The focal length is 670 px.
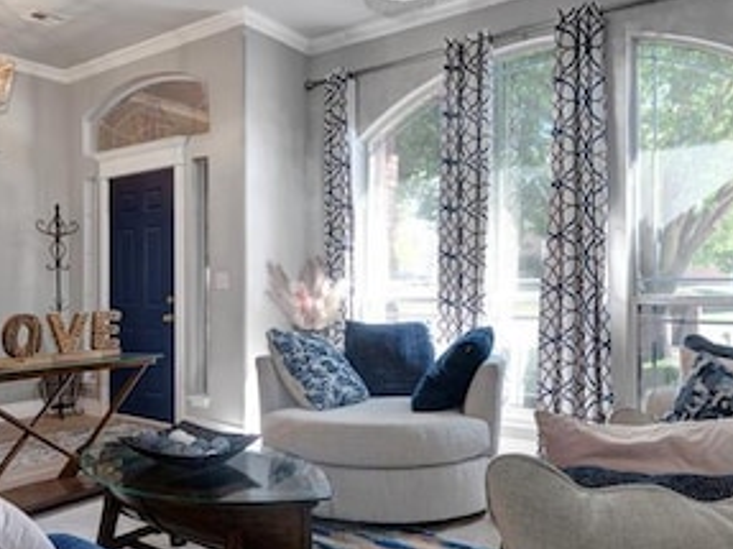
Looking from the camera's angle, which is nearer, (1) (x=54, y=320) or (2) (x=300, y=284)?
(1) (x=54, y=320)

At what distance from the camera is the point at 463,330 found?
14.2 feet

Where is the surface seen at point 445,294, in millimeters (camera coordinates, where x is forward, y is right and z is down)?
(4421, 520, 137)

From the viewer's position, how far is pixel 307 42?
5.26 meters

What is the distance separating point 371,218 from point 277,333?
1.75 metres

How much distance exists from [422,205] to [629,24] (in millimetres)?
1734

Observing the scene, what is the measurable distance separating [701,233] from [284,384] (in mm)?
2416

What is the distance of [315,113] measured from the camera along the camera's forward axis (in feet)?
17.3

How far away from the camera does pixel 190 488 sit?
2148 millimetres

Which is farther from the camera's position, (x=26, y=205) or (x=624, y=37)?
(x=26, y=205)

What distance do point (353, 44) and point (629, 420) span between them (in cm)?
362

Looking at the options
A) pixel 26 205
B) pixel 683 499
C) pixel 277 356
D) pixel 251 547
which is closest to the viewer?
pixel 683 499

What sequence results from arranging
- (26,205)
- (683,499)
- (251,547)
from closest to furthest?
1. (683,499)
2. (251,547)
3. (26,205)

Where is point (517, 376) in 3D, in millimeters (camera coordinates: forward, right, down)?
(4458, 1000, 681)

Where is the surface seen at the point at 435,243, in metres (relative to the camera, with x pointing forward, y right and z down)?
(4.73, 0.48, -0.21)

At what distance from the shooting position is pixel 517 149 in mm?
4412

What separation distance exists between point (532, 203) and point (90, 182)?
3.81 metres

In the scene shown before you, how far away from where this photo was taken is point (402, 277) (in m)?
4.92

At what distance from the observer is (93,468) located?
2393mm

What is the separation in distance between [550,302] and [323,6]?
99.7 inches

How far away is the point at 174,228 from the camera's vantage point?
5260mm

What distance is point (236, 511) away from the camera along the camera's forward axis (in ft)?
7.04

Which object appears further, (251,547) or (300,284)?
(300,284)
